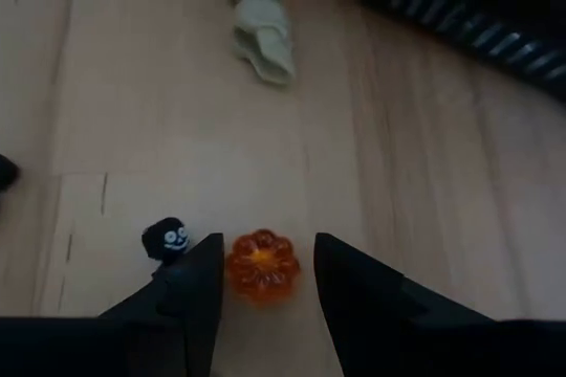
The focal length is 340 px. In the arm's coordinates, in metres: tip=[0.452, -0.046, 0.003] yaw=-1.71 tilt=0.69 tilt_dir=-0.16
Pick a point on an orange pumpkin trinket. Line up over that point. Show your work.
Orange pumpkin trinket: pixel (263, 264)
Spot straight below the gripper: (268, 249)
Offset right in the image ≈ -0.001 m
Offset up in the image ≈ -0.004 m
Image right, in the arm's axes = (cos(yaw), sin(yaw)) = (cos(-1.71), sin(-1.71)) = (-0.139, -0.990)
Image up, in the arm's axes = (-sin(yaw), cos(yaw)) = (0.990, -0.139)
Move = offset right × image right + offset up × image up = -0.001 × (-0.139, -0.990) + (-0.004) × (0.990, -0.139) = (-0.004, 0.002) m
New position = tip + move = (0.452, -0.046) + (-0.004, 0.002) = (0.448, -0.044) m
Length of the move = √((-0.004)² + 0.002²) = 0.004 m
Lined up to begin with (within 0.02 m)? 0.004 < 0.02, so yes
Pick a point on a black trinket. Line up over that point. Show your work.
Black trinket: pixel (167, 239)
Spot straight below the gripper: (268, 249)
Offset right in the image ≈ -0.031 m
Offset up in the image ≈ 0.003 m
Image right, in the arm's axes = (cos(yaw), sin(yaw)) = (cos(-1.71), sin(-1.71)) = (-0.139, -0.990)
Image up, in the arm's axes = (-sin(yaw), cos(yaw)) = (0.990, -0.139)
Move = offset right × image right + offset up × image up = -0.031 × (-0.139, -0.990) + 0.003 × (0.990, -0.139) = (0.007, 0.030) m
New position = tip + move = (0.452, -0.046) + (0.007, 0.030) = (0.459, -0.016) m
Length of the move = √(0.007² + 0.030²) = 0.031 m
Lined up to begin with (within 0.02 m)? 0.031 ≥ 0.02, so no
